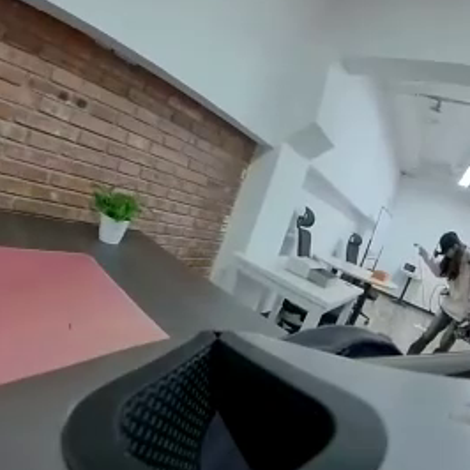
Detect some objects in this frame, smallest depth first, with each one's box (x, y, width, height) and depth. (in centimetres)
- potted green plant: [94, 189, 47, 55], 91.6 cm
- white desk: [235, 253, 129, 76], 114.8 cm
- black office chair: [276, 207, 40, 127], 234.0 cm

